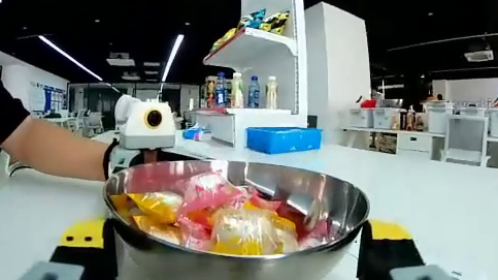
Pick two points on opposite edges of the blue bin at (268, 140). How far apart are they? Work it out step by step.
True size ≈ 31.5 cm
Opposite edges: (246, 140), (321, 140)
Apparent size = 321 - 246 = 75 px
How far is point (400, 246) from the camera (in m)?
0.063
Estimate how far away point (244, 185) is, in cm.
24.3
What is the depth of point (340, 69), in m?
2.667
